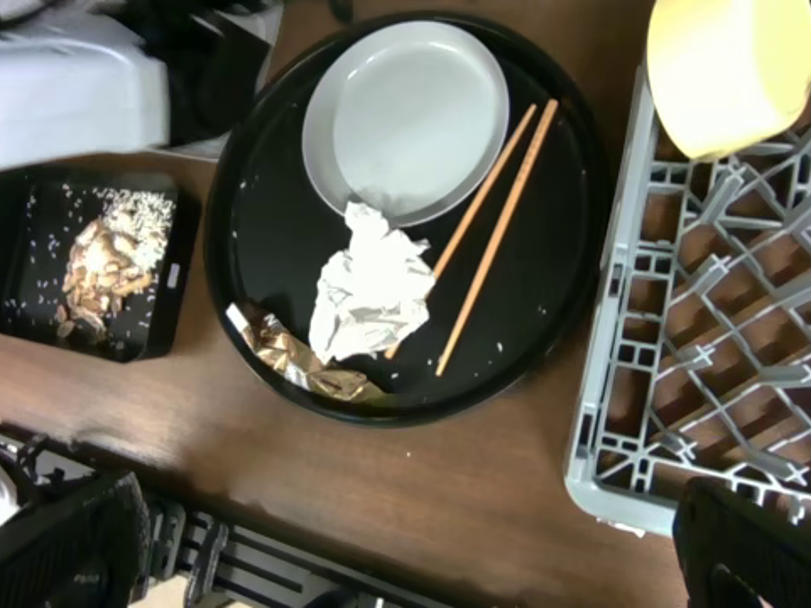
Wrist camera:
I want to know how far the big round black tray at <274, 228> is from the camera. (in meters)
The camera is 0.524 m from the big round black tray at <274, 228>.
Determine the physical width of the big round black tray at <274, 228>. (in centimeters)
Approximately 36.1 cm.
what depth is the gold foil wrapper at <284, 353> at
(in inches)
It's roughly 18.8 in from the lens.
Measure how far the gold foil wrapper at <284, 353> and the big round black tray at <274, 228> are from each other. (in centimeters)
~12.6 cm
